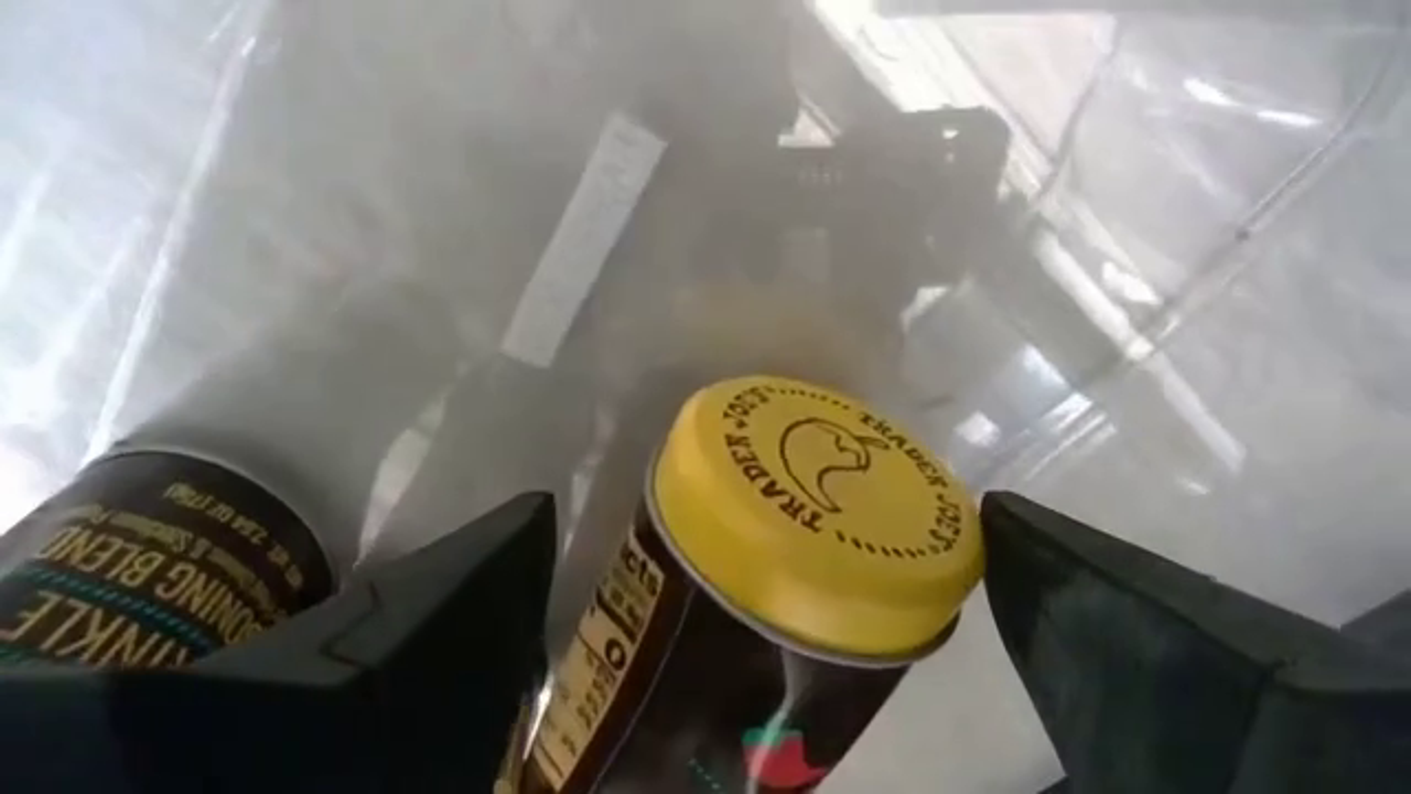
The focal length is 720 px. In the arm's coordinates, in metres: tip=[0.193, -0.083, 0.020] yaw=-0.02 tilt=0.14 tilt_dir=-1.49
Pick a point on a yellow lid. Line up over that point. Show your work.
Yellow lid: at (816, 519)
Spot straight below the gripper: (776, 527)
Error right in the picture ≈ 0.003 m
Error up in the picture ≈ 0.013 m
Picture right, in the arm's axes = (cos(yaw), sin(yaw)) = (cos(-0.02), sin(-0.02)) = (1.000, -0.020)
Picture up, in the arm's axes = (-sin(yaw), cos(yaw)) = (0.020, 1.000)
Move = error right · picture right + error up · picture up = 0.003 · (1.000, -0.020) + 0.013 · (0.020, 1.000) = (0.003, 0.013) m
Target = tip + move = (0.193, -0.083) + (0.003, 0.013) = (0.196, -0.070) m
Length of the move = √(0.003² + 0.013²) = 0.013 m
Lined up already (within 0.02 m)? 0.013 < 0.02, so yes
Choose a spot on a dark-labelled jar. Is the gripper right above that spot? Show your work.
Dark-labelled jar: at (155, 574)
Spot straight below the gripper: (776, 527)
Error right in the picture ≈ -0.101 m
Error up in the picture ≈ -0.010 m
Picture right, in the arm's axes = (cos(yaw), sin(yaw)) = (cos(-0.02), sin(-0.02)) = (1.000, -0.020)
Picture up, in the arm's axes = (-sin(yaw), cos(yaw)) = (0.020, 1.000)
Move = error right · picture right + error up · picture up = -0.101 · (1.000, -0.020) + (-0.010) · (0.020, 1.000) = (-0.101, -0.008) m
Target = tip + move = (0.193, -0.083) + (-0.101, -0.008) = (0.092, -0.091) m
Length of the move = √((-0.101)² + (-0.008)²) = 0.101 m
Lined up (within 0.02 m)? 0.101 ≥ 0.02, so no
